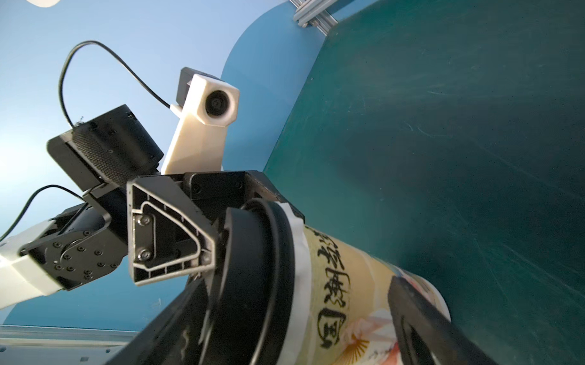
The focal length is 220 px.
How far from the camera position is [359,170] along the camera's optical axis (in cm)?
30.9

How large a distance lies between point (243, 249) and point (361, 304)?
0.07 meters

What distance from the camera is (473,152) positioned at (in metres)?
0.20

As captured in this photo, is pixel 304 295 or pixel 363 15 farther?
pixel 363 15

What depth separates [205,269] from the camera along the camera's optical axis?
0.12 metres

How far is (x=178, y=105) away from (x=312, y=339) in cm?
18.8

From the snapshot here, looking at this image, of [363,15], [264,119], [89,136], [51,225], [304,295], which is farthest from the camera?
[264,119]

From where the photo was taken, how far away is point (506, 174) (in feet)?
0.58

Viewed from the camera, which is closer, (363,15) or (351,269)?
(351,269)

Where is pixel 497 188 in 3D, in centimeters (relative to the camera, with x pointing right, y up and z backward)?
(17.0, -0.4, -17.8)

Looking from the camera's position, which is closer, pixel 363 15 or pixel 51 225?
pixel 51 225

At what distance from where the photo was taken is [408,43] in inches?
12.47

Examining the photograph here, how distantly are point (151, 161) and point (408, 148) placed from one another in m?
0.28

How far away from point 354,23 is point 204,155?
0.49m

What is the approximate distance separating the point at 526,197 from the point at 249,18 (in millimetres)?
664

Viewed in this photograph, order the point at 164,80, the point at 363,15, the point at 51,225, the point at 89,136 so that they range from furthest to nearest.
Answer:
the point at 164,80
the point at 363,15
the point at 51,225
the point at 89,136

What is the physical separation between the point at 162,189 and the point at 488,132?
272 millimetres

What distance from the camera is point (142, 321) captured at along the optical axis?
76.7cm

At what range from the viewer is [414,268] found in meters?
0.21

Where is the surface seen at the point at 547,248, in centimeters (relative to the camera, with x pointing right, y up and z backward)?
(17.3, -4.2, -14.6)

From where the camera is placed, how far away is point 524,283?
0.490 ft

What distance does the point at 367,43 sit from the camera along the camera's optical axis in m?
0.41

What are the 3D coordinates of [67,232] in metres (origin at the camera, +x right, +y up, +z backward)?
(-0.208, -0.043, -0.199)
